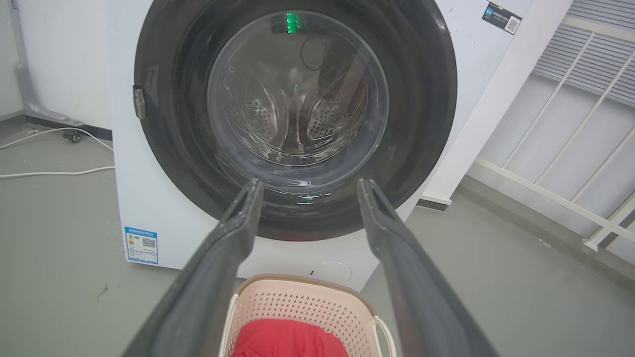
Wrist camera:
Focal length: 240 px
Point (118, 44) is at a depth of 0.352 meters.
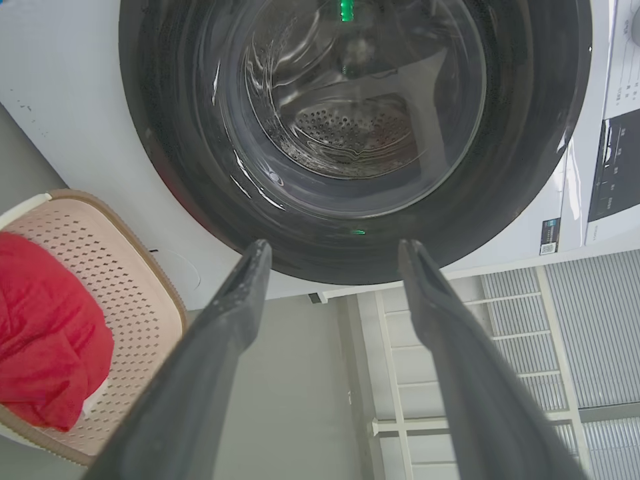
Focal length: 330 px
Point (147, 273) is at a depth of 0.525 meters.
